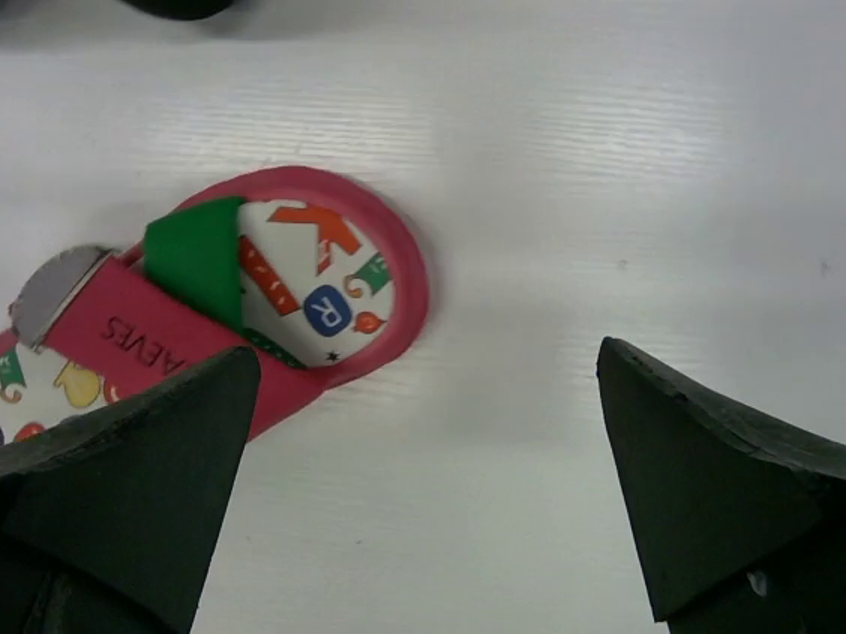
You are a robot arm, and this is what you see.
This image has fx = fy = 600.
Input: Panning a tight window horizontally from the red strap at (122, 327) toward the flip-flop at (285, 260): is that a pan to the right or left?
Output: right
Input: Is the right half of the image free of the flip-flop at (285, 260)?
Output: yes
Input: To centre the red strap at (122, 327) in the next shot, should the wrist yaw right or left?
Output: left
